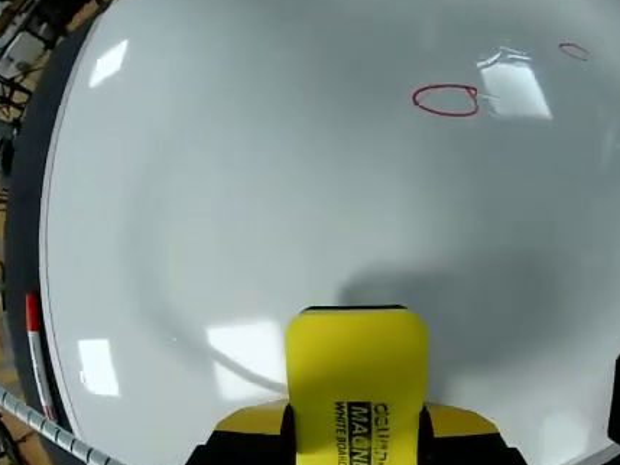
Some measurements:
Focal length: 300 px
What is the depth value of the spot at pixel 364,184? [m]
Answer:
It's about 0.158 m away.
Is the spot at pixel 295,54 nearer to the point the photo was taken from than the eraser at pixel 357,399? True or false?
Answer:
False
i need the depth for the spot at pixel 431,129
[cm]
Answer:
Close to 15.6 cm.
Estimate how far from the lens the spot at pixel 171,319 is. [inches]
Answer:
The spot at pixel 171,319 sits about 6.7 in away.
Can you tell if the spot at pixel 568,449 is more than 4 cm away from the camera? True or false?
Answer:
True
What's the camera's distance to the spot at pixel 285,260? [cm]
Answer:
About 16.0 cm from the camera.
